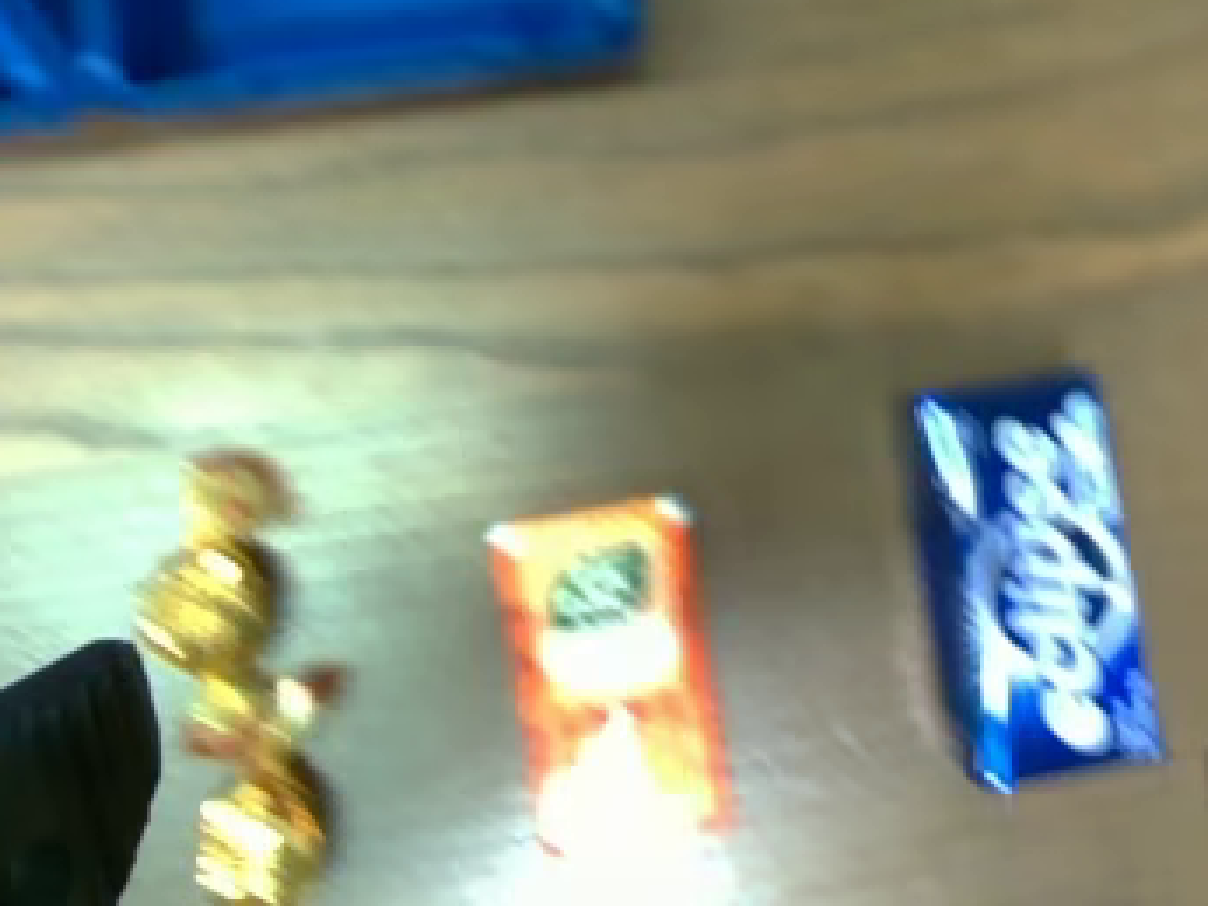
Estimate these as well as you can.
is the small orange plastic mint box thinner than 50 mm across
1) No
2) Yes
2

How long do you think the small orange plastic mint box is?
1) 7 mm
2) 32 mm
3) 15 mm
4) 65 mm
4

